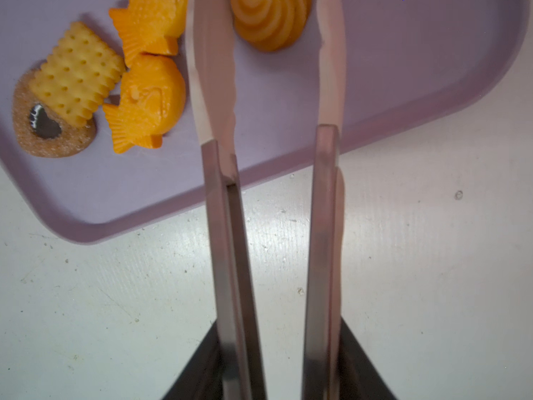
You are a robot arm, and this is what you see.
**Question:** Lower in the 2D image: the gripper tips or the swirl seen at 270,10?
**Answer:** the gripper tips

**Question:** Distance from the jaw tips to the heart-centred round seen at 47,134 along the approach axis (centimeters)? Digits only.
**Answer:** 9.5

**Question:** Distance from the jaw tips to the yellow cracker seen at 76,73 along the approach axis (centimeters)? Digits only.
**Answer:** 9.3

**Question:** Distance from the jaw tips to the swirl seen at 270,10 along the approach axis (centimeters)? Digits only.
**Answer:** 8.1

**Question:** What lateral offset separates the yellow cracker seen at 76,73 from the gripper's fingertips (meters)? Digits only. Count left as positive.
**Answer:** 0.125

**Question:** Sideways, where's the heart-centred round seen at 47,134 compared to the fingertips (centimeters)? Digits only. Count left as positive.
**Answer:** 15.9

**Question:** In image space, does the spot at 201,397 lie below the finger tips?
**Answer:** yes

